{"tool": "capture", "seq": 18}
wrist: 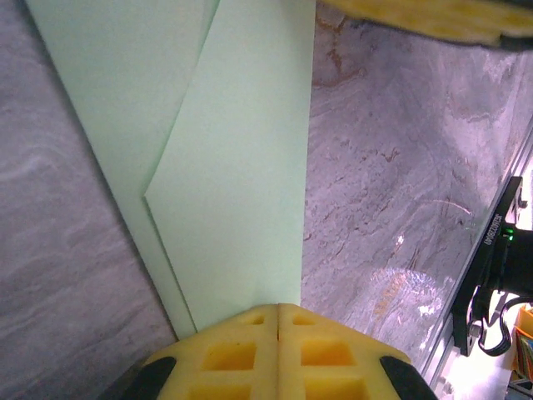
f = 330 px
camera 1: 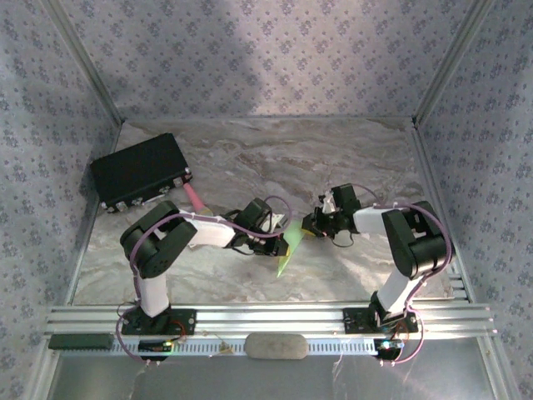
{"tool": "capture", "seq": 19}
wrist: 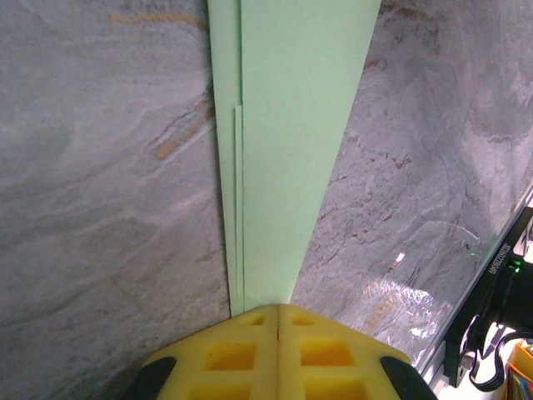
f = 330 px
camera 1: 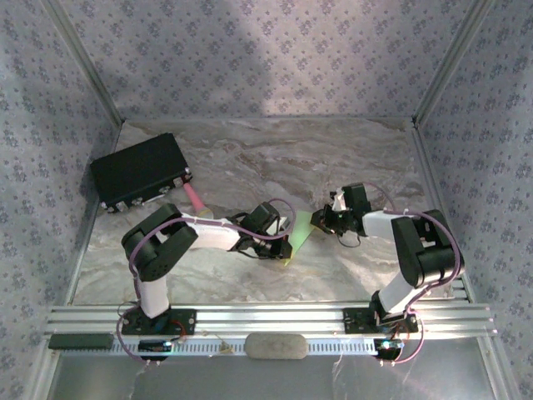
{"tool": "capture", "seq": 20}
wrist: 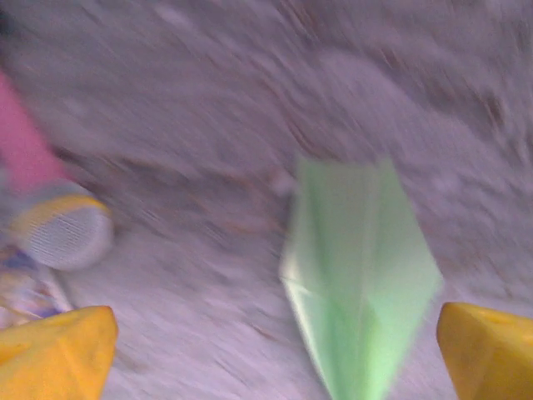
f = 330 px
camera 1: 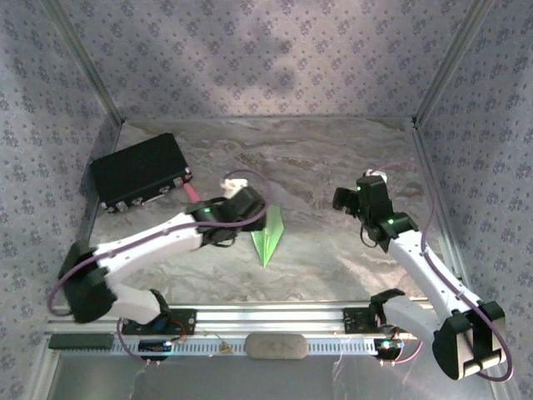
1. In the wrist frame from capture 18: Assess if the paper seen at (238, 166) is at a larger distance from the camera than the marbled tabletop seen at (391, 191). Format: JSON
{"value": false}
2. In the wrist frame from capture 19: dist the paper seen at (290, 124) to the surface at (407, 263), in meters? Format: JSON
{"value_m": 0.108}
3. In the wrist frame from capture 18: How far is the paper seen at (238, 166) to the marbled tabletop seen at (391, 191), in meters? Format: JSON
{"value_m": 0.089}
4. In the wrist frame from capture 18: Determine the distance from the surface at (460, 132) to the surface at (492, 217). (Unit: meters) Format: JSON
{"value_m": 0.160}
